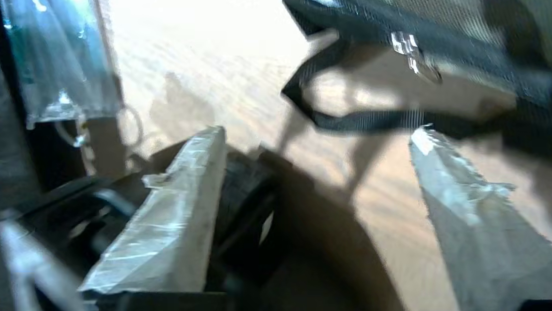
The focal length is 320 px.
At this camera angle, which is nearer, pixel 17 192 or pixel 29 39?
pixel 29 39

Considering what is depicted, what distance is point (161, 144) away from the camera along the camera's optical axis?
0.588 metres

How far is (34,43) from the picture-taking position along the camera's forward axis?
1.682 feet

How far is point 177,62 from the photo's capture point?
46.9 centimetres

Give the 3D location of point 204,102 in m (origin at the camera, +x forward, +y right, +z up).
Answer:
(0.476, -0.105, 0.078)

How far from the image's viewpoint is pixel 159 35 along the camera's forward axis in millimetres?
466

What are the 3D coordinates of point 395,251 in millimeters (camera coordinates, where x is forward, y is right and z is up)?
(401, 152, -122)

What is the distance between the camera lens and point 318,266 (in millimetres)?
449

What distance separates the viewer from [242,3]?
1.205 feet

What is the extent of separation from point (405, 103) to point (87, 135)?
70.2cm

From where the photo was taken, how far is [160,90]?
519 mm

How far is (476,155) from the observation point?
0.295 m

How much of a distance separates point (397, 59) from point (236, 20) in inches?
7.69

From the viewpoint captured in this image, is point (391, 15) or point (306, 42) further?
point (306, 42)

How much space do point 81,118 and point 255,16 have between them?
0.393 metres

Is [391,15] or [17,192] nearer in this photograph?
[391,15]

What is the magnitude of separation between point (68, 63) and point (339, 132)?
465 mm

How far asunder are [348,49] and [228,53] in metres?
0.165

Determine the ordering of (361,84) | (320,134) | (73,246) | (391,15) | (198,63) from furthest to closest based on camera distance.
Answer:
(198,63)
(320,134)
(361,84)
(73,246)
(391,15)

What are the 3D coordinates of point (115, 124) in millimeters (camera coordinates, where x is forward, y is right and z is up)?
(649, -317, 61)

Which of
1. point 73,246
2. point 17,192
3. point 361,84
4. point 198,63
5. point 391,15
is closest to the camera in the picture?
point 391,15

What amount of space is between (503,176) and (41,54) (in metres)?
0.660

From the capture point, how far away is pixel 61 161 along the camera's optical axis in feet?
2.476
